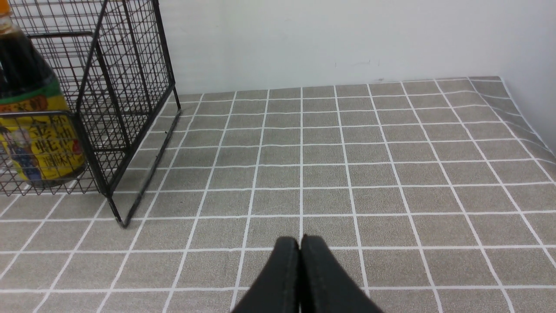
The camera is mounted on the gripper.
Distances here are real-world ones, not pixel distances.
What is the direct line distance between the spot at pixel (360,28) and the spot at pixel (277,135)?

0.189 m

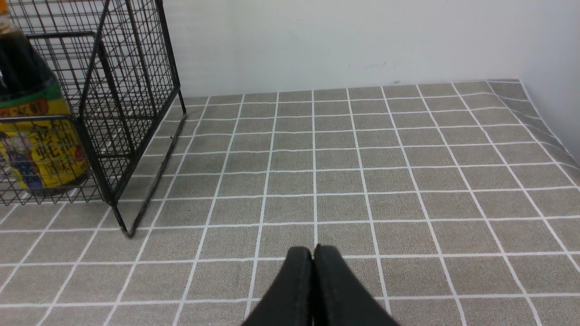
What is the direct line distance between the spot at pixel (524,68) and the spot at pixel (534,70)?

0.016 m

